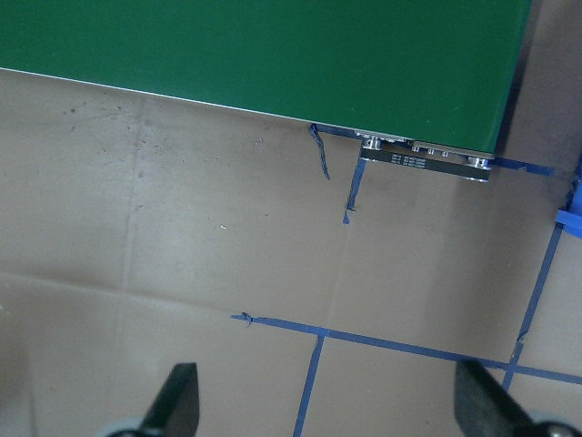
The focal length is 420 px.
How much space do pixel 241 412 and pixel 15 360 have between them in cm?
29.5

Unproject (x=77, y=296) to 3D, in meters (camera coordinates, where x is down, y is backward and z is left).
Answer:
(0.095, -0.516, 0.263)

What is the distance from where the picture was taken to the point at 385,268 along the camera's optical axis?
19.61 inches

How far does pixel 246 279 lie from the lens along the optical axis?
1.659 ft

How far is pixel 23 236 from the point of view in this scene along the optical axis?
0.503m

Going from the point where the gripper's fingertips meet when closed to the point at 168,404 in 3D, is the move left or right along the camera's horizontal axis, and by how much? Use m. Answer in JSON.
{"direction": "left", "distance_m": 0.046}

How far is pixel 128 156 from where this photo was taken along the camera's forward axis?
0.481 meters

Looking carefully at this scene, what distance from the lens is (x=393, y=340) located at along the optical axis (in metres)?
0.515

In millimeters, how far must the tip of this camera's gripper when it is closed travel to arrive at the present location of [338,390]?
404

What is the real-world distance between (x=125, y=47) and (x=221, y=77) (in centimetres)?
9.3

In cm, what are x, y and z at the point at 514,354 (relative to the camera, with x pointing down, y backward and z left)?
(16.6, -51.4, -27.0)

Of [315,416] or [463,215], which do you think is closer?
[463,215]

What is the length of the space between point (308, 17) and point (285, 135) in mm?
127

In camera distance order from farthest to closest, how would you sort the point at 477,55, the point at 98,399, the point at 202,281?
the point at 98,399 > the point at 202,281 > the point at 477,55

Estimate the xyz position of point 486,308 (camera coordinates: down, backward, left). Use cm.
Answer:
(10.7, -50.4, -23.1)

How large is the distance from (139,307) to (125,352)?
6.5cm

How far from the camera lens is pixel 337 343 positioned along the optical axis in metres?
0.518

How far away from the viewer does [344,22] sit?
1.258 ft

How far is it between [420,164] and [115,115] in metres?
0.335

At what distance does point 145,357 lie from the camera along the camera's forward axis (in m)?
0.529

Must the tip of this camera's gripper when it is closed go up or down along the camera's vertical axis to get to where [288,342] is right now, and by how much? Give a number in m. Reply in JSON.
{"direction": "down", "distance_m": 0.095}

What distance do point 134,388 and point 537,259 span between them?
0.517 meters

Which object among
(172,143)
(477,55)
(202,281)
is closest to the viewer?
(477,55)

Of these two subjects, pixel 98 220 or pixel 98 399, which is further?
pixel 98 399

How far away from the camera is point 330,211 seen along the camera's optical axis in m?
0.487

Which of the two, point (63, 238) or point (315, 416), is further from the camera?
point (315, 416)

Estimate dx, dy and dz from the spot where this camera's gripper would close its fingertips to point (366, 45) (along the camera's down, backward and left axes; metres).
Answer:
(-0.215, -0.226, -0.056)
